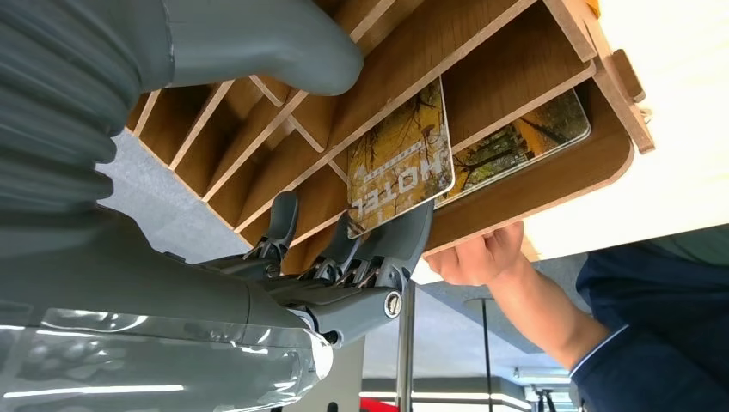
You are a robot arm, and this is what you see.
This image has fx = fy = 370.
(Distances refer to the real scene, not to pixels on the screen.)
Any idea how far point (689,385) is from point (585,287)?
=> 25.8 centimeters
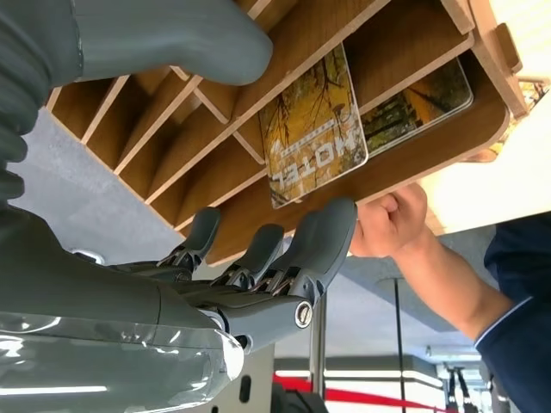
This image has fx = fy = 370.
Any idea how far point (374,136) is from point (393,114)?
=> 1.2 centimeters
